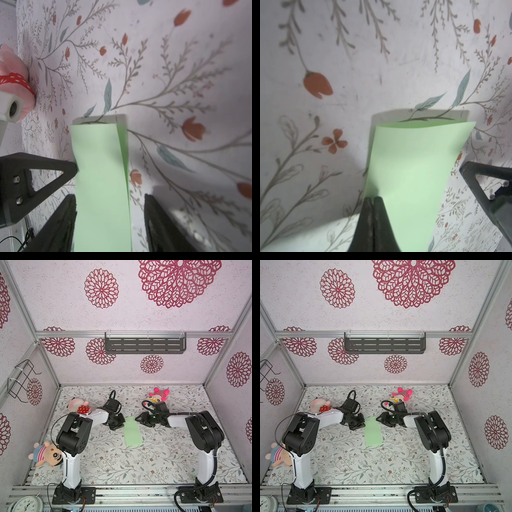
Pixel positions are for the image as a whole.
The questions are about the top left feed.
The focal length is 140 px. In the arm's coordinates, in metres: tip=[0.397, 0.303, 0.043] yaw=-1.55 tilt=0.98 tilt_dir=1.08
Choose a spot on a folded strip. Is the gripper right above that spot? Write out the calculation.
Folded strip: at (99, 163)
Where the gripper would land: (133, 191)
Error right in the image ≈ -0.044 m
Error up in the image ≈ 0.010 m
Image right, in the arm's axes = (cos(yaw), sin(yaw)) = (cos(-1.55), sin(-1.55)) = (0.021, -1.000)
Image up, in the arm's axes = (-sin(yaw), cos(yaw)) = (1.000, 0.021)
Move = error right × image right + error up × image up = -0.044 × (0.021, -1.000) + 0.010 × (1.000, 0.021) = (0.009, 0.044) m
Target = tip + move = (0.397, 0.303) + (0.009, 0.044) = (0.406, 0.347) m
Distance to move = √(0.009² + 0.044²) = 0.045 m
Lined up (within 0.02 m)? 0.045 ≥ 0.02, so no
